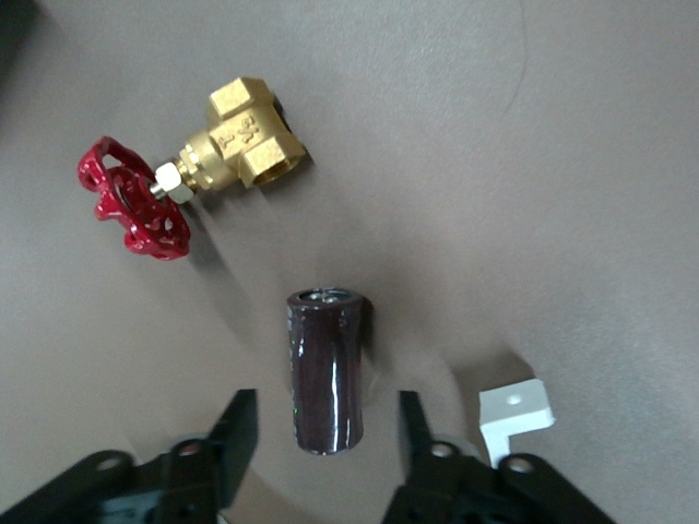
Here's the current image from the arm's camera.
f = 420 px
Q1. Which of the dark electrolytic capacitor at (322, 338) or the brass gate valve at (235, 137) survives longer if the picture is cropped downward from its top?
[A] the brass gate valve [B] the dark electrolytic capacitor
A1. B

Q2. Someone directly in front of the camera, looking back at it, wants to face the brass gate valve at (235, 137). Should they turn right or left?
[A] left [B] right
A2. B

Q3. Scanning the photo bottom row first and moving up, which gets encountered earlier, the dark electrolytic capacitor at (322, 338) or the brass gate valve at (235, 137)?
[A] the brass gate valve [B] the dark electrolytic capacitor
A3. B

